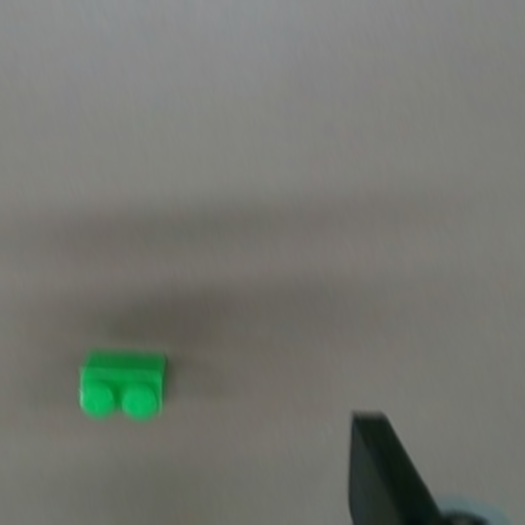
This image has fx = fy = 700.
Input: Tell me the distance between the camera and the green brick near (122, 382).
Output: Along the camera's viewing axis, the green brick near (122, 382) is 21.1 in out.
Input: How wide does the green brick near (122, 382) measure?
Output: The width of the green brick near (122, 382) is 2.5 in.
